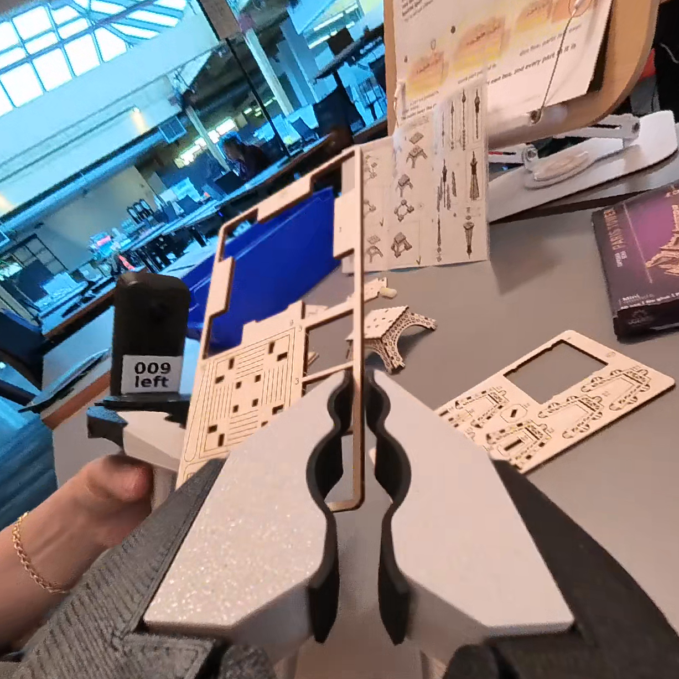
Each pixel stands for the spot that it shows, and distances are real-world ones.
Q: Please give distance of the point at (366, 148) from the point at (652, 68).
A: 62.2 inches.
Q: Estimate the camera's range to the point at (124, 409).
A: 10.8 inches.
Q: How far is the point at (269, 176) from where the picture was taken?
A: 141.0 inches.
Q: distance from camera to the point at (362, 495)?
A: 5.2 inches.
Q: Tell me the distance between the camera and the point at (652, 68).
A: 64.9 inches.
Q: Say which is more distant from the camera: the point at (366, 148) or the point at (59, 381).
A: The point at (59, 381).
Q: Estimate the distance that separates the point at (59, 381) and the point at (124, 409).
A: 35.7 inches.
